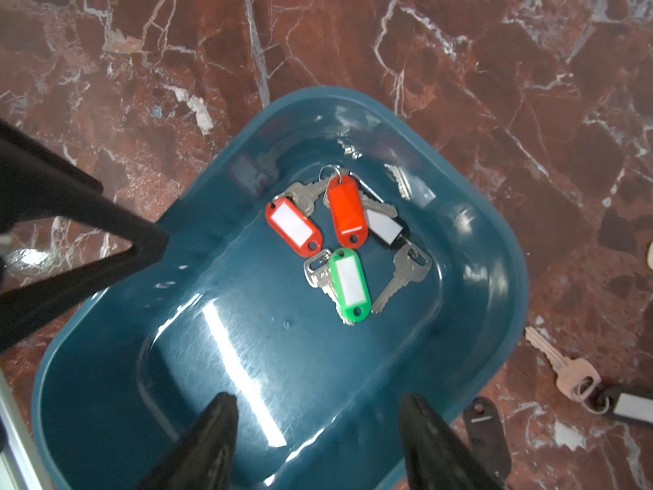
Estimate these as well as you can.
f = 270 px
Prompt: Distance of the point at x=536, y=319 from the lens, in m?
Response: The camera sees the point at x=536, y=319 at a depth of 0.191m.

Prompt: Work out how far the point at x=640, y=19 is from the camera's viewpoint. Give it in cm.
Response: The camera sees the point at x=640, y=19 at a depth of 20.4cm.

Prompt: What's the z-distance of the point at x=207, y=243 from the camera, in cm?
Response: The depth of the point at x=207, y=243 is 18.3cm.

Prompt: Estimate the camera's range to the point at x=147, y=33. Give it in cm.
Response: From the lens, the point at x=147, y=33 is about 22.3cm away.

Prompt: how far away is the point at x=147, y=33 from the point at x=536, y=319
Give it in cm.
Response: The point at x=147, y=33 lies at a distance from the point at x=536, y=319 of about 36.0cm.

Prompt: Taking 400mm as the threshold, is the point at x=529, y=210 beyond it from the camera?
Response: no

